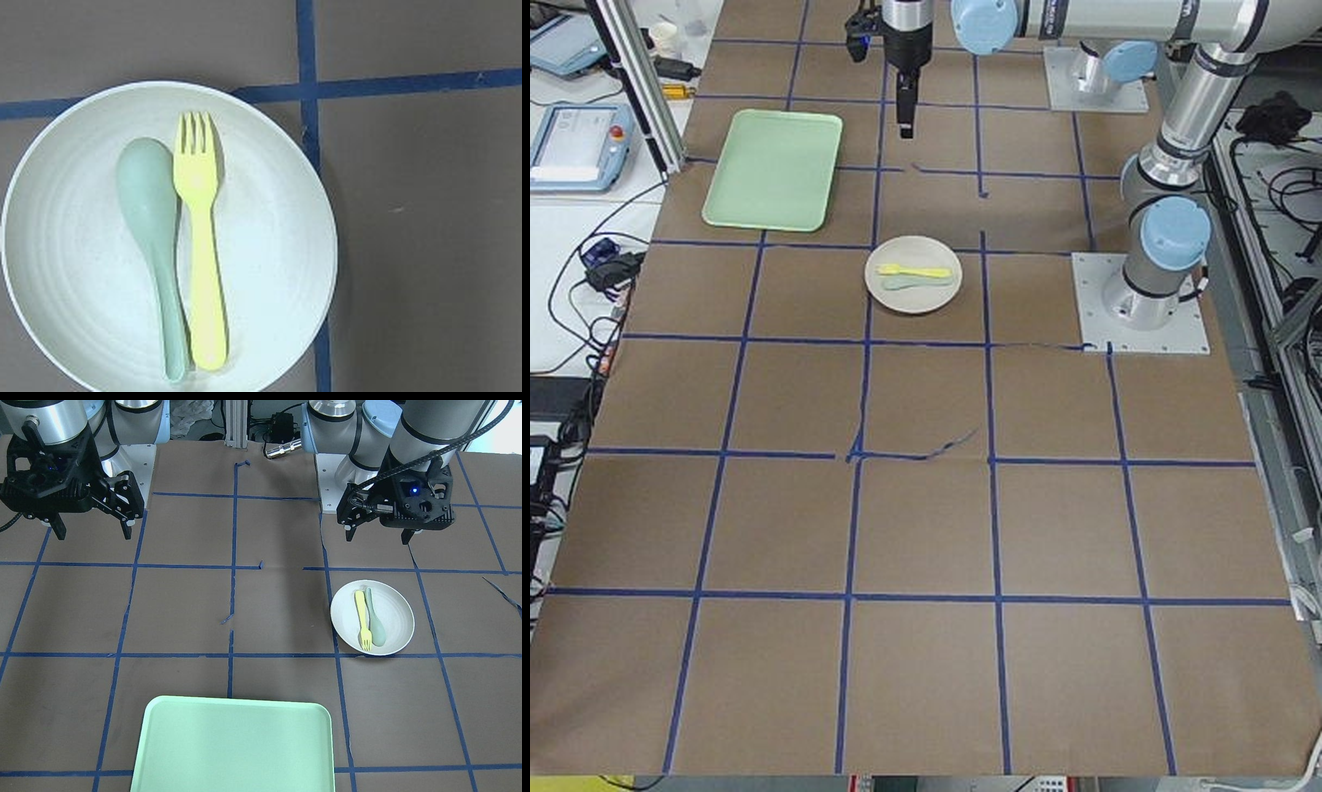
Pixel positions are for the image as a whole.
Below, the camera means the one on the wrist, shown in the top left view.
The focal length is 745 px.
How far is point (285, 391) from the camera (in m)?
0.486
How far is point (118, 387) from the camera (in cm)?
46.2
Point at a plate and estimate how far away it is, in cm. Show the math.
Location: (80, 259)
Edge pixels: (0, 247), (337, 247)
Size in pixels = 337 - 0 = 337 px
True size ≈ 19.7 cm
Depth = focal length × true size / size in pixels = 745 × 19.7 / 337 = 43.6 cm
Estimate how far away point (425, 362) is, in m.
0.478
